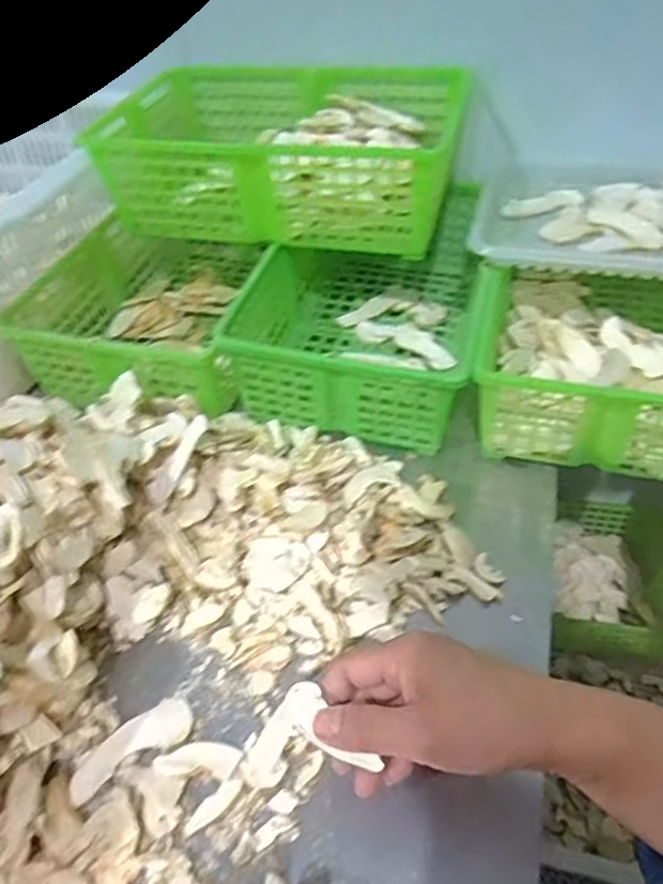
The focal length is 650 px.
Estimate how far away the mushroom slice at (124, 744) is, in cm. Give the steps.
Opposite edges: (69, 786), (191, 709)
Physical size ≈ 9.1 cm
Size in the image = sqrt((191 - 69)^2 + (786 - 709)^2) = 144 px
Depth = focal length * physical size / size in the image = 650 * 9.1 / 144 = 41.1 cm
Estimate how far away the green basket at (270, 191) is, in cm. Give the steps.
Opposite edges: (78, 141), (457, 146)
Physical size ≈ 38.5 cm
Size in the image = sqrt((457 - 78)^2 + (146 - 141)^2) = 379 px
Depth = focal length * physical size / size in the image = 650 * 38.5 / 379 = 66.0 cm
